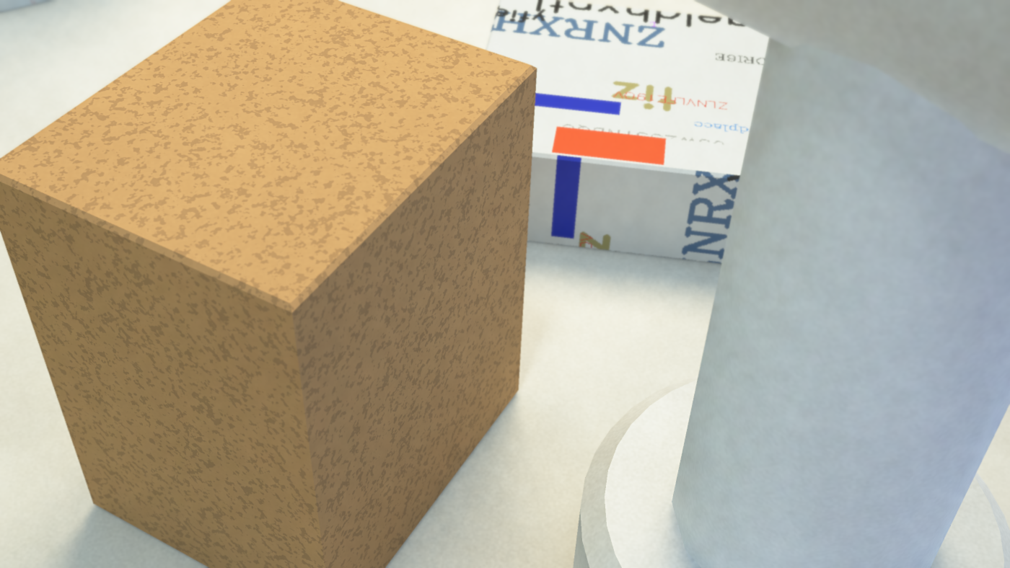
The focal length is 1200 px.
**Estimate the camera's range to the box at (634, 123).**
30.5 cm

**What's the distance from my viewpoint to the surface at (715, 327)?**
17.8 cm

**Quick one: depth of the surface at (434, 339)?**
22.0 cm

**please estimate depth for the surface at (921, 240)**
13.8 cm

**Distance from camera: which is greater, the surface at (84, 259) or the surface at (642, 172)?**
the surface at (642, 172)

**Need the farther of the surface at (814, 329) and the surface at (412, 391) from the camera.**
the surface at (412, 391)

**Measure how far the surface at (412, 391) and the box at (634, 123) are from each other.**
11.6 cm

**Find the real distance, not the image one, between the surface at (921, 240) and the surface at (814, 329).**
2.1 cm

